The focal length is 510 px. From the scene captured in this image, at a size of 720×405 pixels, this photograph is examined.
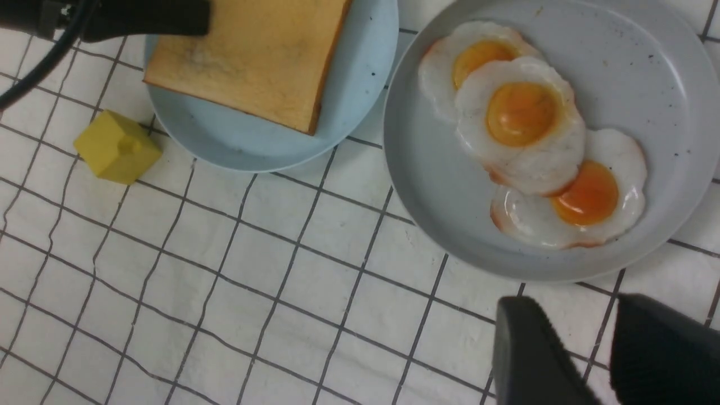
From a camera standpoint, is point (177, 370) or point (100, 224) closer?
point (177, 370)

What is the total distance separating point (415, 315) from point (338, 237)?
7.2cm

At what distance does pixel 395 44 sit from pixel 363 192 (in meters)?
0.099

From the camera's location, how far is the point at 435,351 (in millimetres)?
313

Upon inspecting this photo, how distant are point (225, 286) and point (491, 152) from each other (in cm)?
19.8

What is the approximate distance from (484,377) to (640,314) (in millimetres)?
214

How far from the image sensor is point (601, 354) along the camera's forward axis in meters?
0.291

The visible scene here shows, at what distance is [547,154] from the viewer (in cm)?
29.3

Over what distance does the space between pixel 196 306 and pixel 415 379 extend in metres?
0.159

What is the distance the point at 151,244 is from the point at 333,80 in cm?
17.6

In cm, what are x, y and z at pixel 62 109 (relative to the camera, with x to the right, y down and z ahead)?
(-24.5, -8.1, 40.6)

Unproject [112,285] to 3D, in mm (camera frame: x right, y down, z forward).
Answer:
(-188, 54, 374)

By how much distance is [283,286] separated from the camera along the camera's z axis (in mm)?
342

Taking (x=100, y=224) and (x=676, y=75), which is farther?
(x=100, y=224)

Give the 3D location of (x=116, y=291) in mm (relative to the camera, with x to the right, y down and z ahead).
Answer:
(-184, 58, 372)

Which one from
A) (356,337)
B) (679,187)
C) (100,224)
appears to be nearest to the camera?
(679,187)

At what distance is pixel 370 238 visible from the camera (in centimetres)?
33.2

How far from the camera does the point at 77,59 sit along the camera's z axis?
0.408 m

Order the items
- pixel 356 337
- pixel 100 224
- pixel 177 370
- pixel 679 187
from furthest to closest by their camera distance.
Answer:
pixel 100 224 → pixel 177 370 → pixel 356 337 → pixel 679 187

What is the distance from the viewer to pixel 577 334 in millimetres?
295

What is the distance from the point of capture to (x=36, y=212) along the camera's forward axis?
400mm

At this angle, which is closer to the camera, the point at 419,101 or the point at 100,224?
the point at 419,101

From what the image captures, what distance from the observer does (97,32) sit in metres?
0.295
